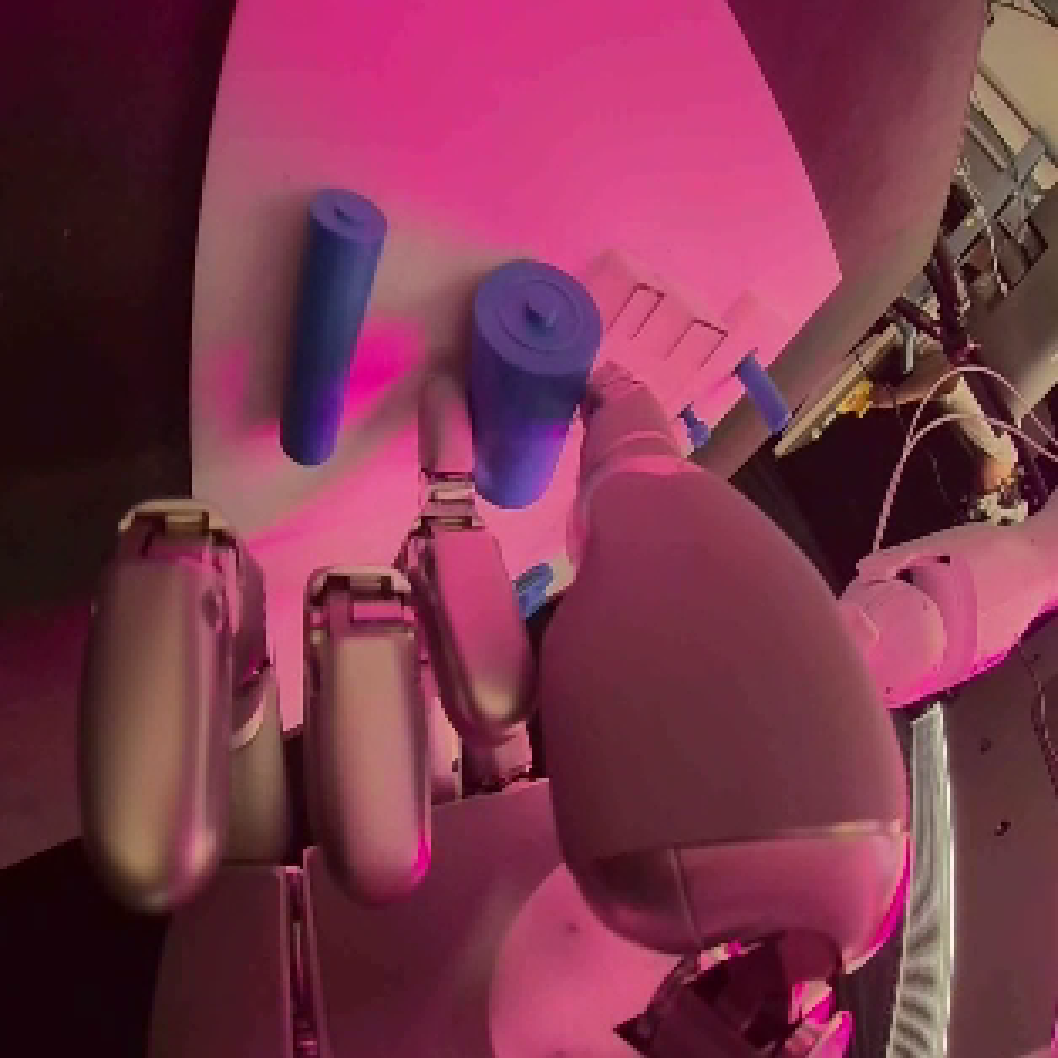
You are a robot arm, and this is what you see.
longest dimension the blue cylinder at column 345, row 237
Give it in mm.
Answer: 47
How far away does the blue cylinder at column 345, row 237 sit from the point where this was shot? Give it in mm.
Answer: 63
